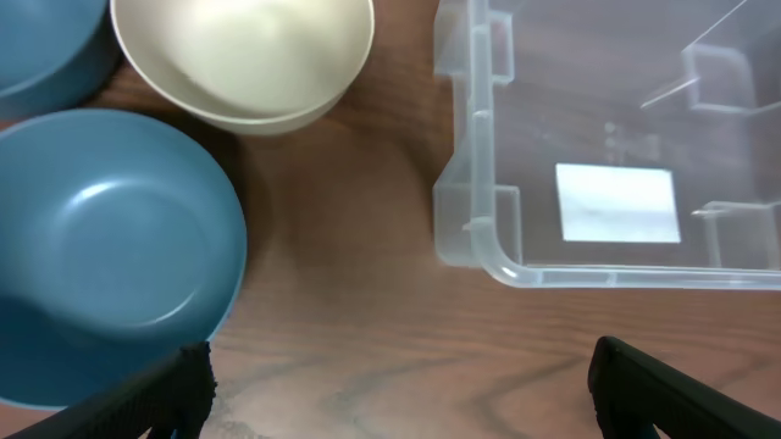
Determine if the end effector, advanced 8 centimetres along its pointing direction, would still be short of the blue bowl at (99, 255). Yes
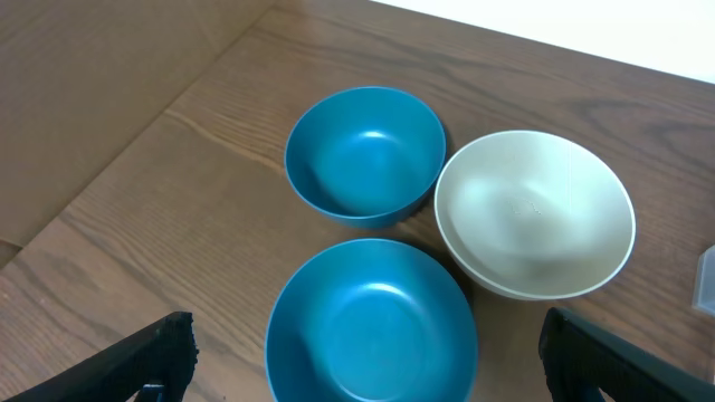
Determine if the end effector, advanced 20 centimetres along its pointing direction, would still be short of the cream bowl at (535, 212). Yes
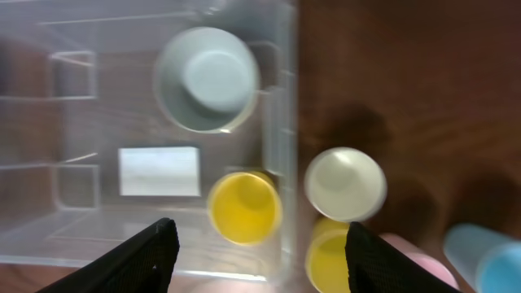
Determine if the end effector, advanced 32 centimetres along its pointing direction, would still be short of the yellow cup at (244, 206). No
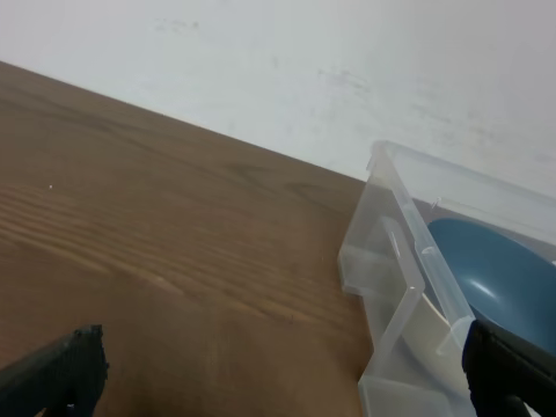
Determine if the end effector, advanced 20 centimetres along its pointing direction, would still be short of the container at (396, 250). No
